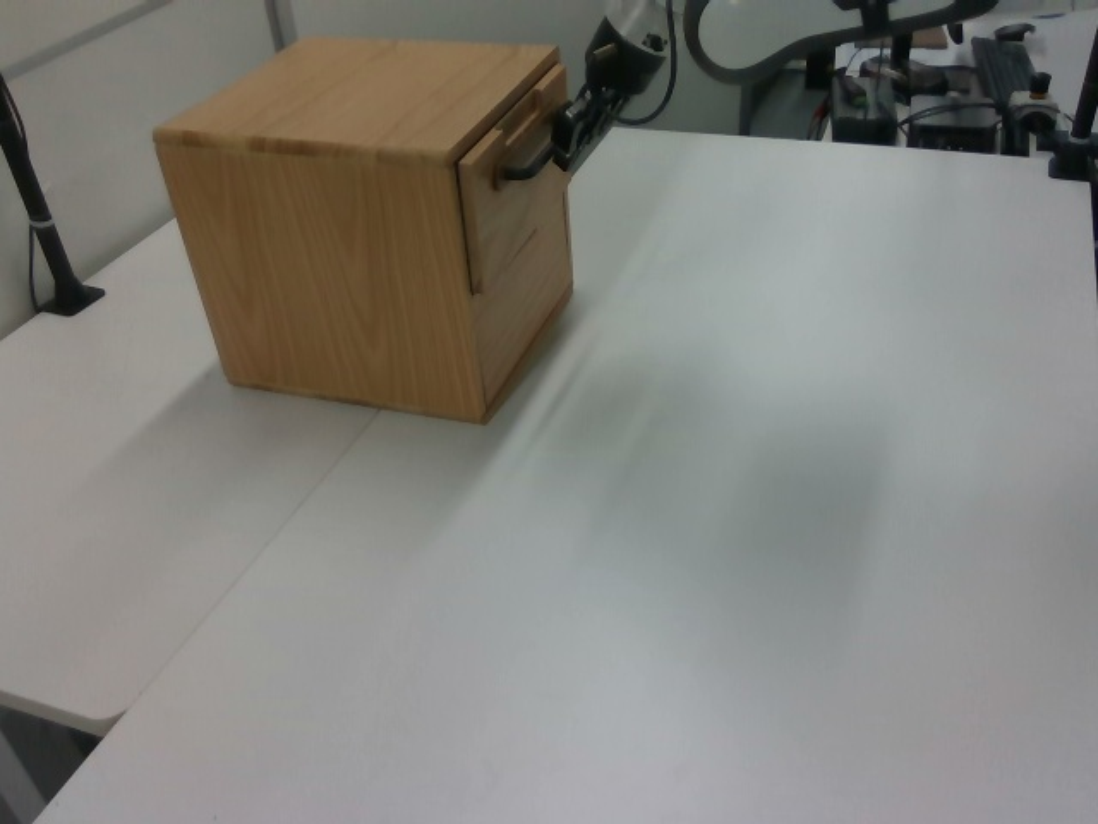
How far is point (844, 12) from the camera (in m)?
0.865
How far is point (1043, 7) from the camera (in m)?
0.862
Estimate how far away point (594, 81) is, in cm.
107.0
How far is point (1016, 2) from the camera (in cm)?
85.3
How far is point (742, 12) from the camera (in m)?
0.882
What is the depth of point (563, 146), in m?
1.153
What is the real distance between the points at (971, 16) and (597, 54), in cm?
36.2
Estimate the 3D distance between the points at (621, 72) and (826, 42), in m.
0.235
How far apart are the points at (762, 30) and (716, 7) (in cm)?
4.4
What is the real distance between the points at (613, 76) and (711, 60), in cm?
16.4
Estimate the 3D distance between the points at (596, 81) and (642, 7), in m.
0.094
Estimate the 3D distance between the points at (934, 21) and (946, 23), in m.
0.010
